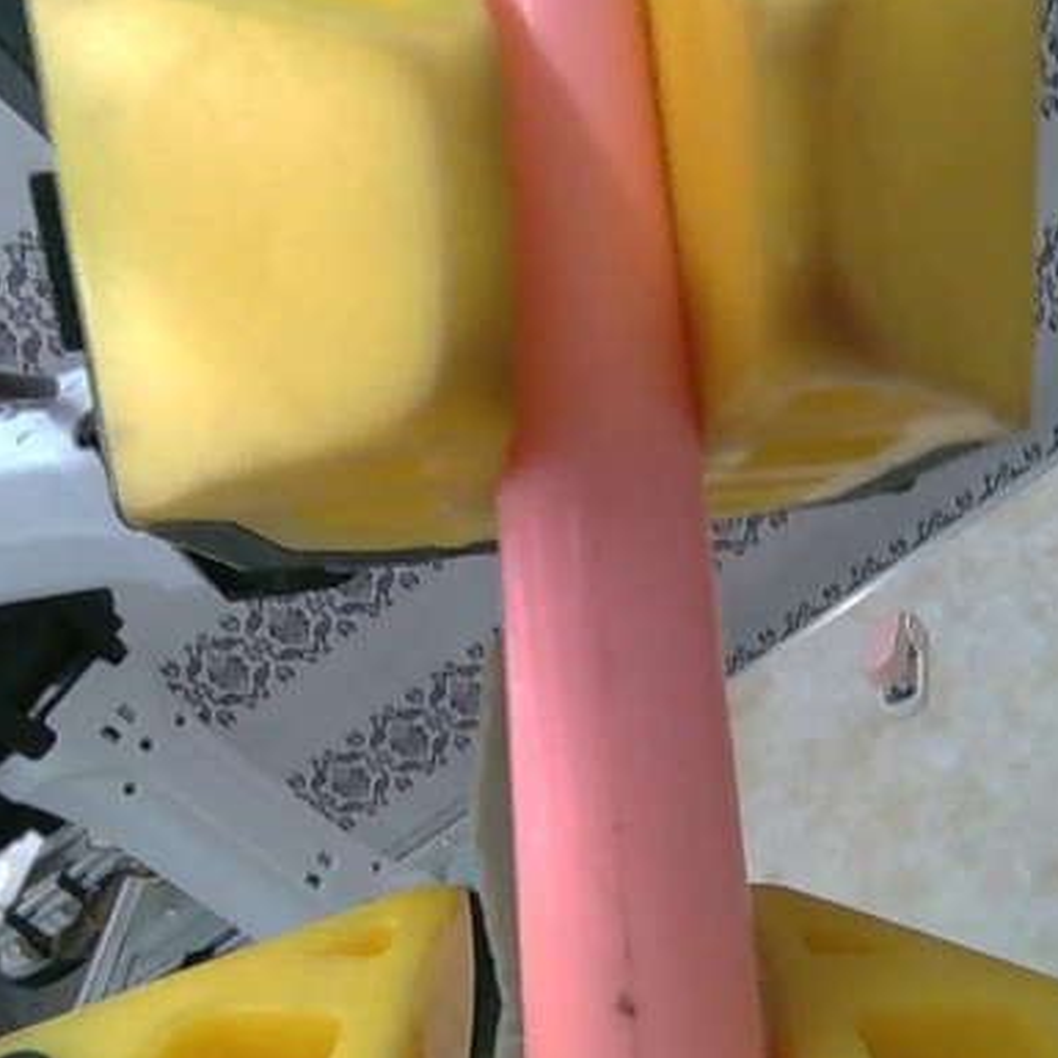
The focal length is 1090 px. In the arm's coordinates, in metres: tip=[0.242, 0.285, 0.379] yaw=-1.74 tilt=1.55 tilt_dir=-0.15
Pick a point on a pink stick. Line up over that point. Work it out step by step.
Pink stick: at (640, 987)
Where the gripper would land: (597, 939)
Offset right in the picture ≈ 0.014 m
Offset up in the picture ≈ -0.024 m
Picture right, in the arm's axes = (cos(yaw), sin(yaw)) = (cos(-1.74), sin(-1.74)) = (-0.168, -0.986)
Picture up, in the arm's axes = (-sin(yaw), cos(yaw)) = (0.986, -0.168)
Move = offset right × picture right + offset up × picture up = 0.014 × (-0.168, -0.986) + (-0.024) × (0.986, -0.168) = (-0.026, -0.010) m
New position = tip + move = (0.242, 0.285) + (-0.026, -0.010) = (0.216, 0.275) m
Distance to move = √((-0.026)² + (-0.010)²) = 0.028 m
Lined up already (within 0.02 m)? 0.028 ≥ 0.02, so no
